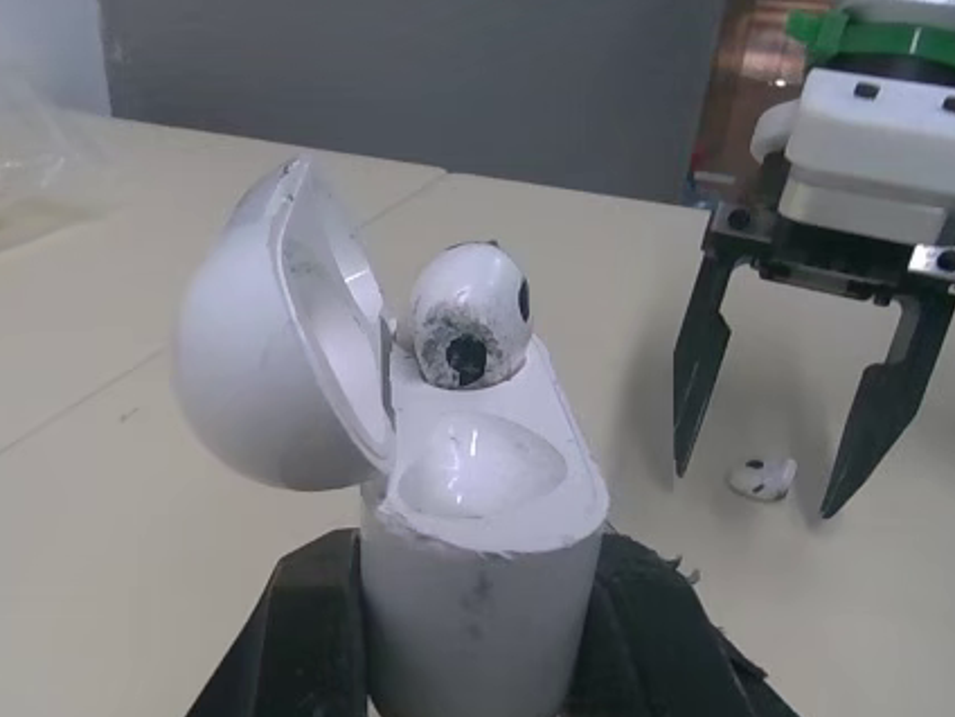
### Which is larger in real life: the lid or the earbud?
the lid

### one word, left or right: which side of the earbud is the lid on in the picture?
left

